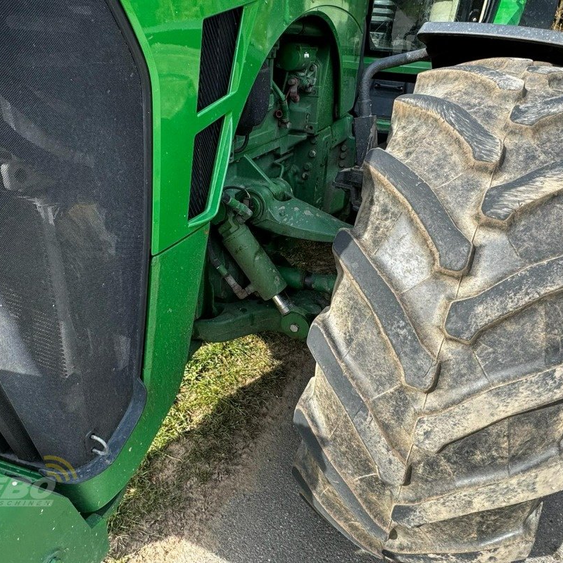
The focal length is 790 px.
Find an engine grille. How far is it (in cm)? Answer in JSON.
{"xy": [217, 55], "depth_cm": 178.1}
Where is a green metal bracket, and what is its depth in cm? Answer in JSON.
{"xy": [260, 319], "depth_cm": 244.4}
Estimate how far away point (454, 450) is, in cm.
168.8
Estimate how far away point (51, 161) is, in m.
1.451
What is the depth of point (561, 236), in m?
1.658
